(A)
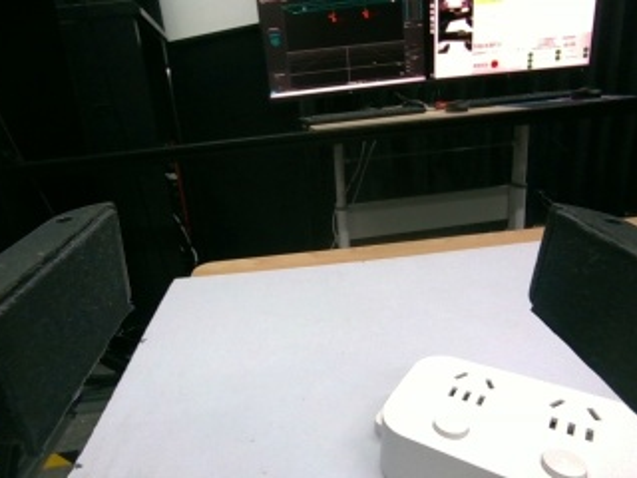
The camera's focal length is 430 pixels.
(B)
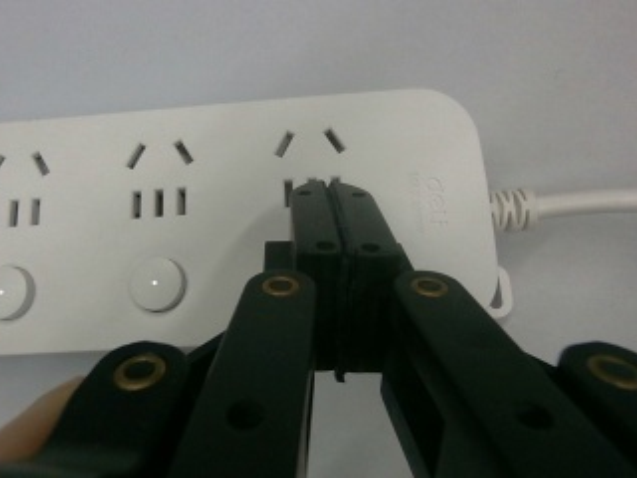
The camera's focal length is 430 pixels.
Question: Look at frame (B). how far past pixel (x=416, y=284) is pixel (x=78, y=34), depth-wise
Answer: 90 millimetres

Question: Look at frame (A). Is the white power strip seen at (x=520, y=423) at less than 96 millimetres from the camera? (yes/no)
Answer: no

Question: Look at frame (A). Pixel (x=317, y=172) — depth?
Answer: 2135 millimetres

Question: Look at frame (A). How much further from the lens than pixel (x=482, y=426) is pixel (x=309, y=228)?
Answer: 2060 millimetres

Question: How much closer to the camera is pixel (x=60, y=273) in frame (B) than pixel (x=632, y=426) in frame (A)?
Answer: 70 millimetres

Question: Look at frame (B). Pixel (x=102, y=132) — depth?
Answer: 123 millimetres

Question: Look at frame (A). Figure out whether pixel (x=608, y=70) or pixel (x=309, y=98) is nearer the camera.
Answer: pixel (x=309, y=98)

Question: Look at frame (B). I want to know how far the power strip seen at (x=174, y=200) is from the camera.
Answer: 118 millimetres

